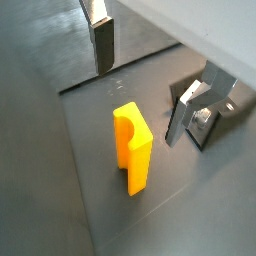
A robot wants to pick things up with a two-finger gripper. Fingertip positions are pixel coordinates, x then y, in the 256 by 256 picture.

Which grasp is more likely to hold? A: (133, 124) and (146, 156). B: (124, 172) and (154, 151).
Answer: B

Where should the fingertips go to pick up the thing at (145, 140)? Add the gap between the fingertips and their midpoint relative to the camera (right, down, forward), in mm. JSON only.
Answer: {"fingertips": [[107, 122], [163, 159]], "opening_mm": 84, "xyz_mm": [12, 10, 205]}

